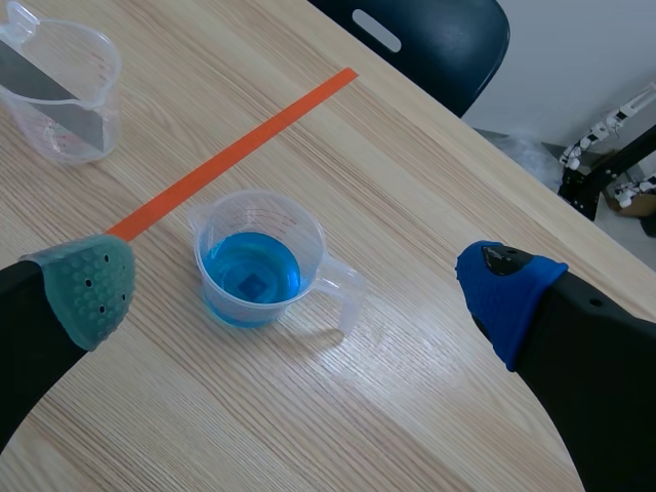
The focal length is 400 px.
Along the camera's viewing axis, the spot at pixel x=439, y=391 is 37 cm out.
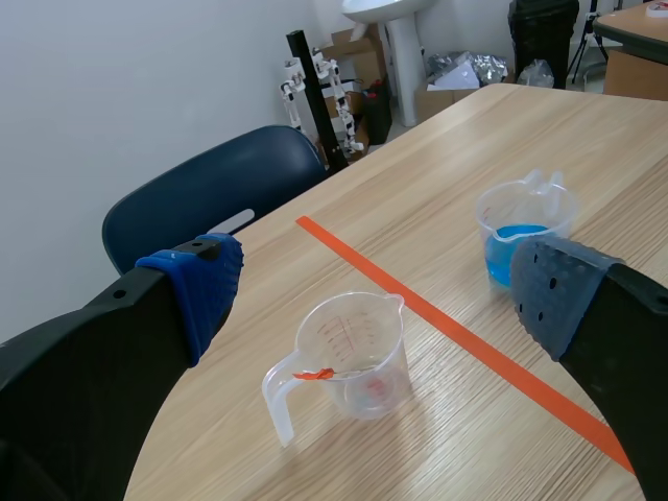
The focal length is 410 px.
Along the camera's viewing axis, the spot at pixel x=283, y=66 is 200 cm out.
